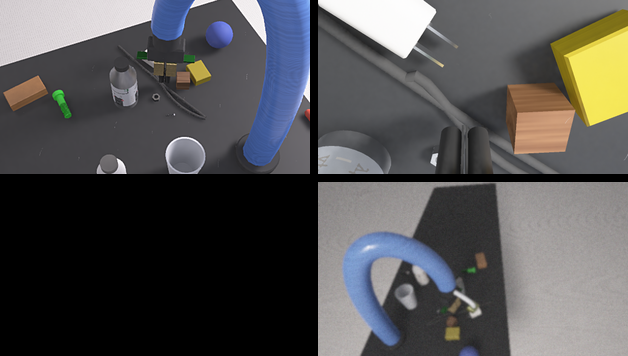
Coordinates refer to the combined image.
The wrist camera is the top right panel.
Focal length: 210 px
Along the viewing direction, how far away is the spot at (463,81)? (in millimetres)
That's 129 mm.
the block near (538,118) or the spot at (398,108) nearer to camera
It's the block near (538,118).
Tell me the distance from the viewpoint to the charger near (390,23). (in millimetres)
87 mm or so.
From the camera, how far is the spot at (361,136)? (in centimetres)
The depth is 15 cm.
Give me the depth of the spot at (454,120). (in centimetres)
14 cm from the camera.
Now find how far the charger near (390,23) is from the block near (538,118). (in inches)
It's about 3 in.
